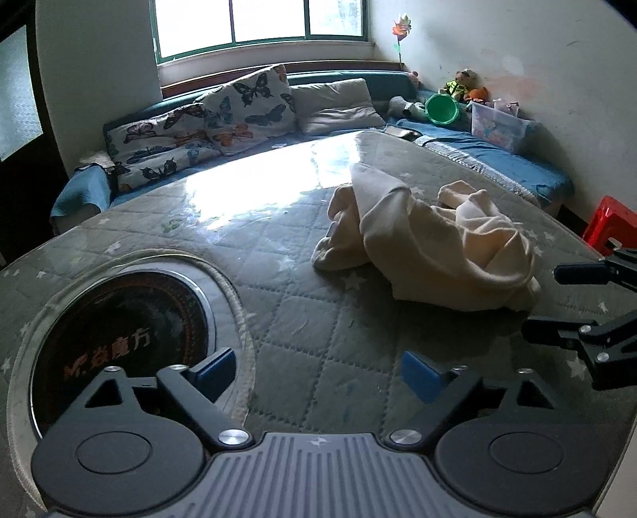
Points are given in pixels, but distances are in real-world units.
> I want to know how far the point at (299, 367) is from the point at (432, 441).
Estimated: 16.1 centimeters.
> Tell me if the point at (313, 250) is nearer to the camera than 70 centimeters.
Yes.
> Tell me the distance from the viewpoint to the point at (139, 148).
That's 132.3 centimeters.
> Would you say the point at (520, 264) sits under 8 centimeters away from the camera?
No.
